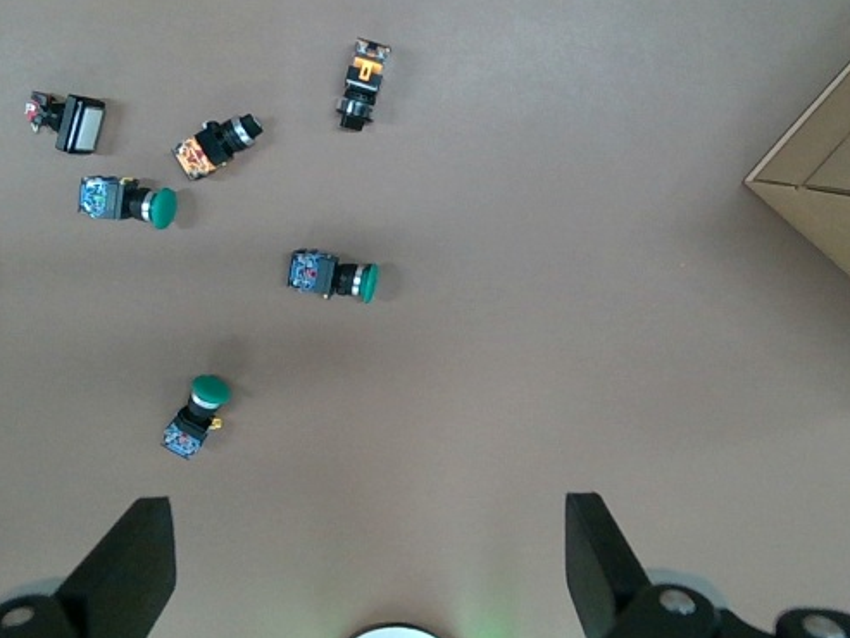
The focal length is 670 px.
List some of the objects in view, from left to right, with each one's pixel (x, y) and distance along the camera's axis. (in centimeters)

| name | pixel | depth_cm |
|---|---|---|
| small bottle with black cap | [76, 121] | 57.8 |
| small bottle with teal cap | [100, 197] | 59.2 |
| small bottle with teal cap | [185, 435] | 63.8 |
| small bottle with black cap | [216, 145] | 58.7 |
| small bottle with black cap | [312, 271] | 60.5 |

